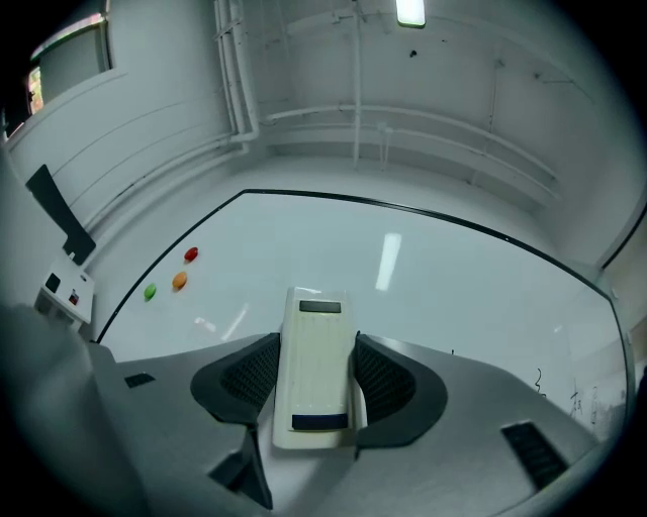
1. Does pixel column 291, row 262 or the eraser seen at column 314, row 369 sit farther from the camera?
pixel column 291, row 262
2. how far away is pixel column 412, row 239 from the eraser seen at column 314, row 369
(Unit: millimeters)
198 mm
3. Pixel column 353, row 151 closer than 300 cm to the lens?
yes
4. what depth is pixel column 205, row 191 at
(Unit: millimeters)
1371 mm
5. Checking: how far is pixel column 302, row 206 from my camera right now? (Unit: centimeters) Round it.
29 cm
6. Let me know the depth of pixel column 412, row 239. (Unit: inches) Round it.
8 in
